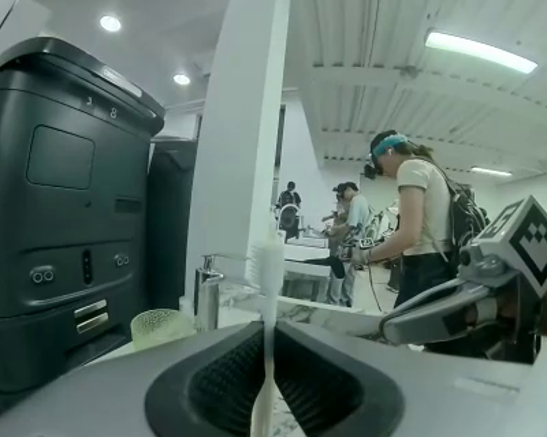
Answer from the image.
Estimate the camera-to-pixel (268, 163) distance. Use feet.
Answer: Maybe 2.4 feet.
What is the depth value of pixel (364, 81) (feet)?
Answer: 6.9 feet from the camera.
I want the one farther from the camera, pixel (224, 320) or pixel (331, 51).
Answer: Pixel (331, 51) is deeper.
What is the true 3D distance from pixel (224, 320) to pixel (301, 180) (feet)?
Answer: Just about 15.1 feet.
